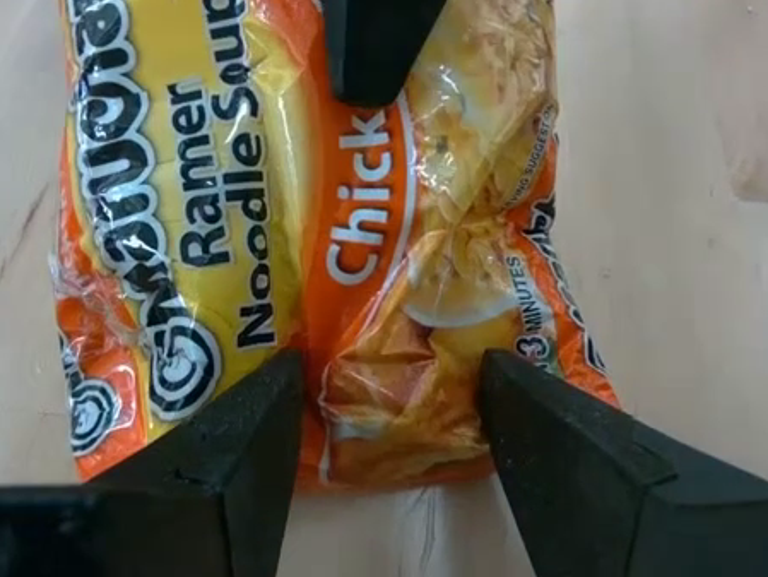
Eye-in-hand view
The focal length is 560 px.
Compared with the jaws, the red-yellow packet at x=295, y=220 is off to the left.
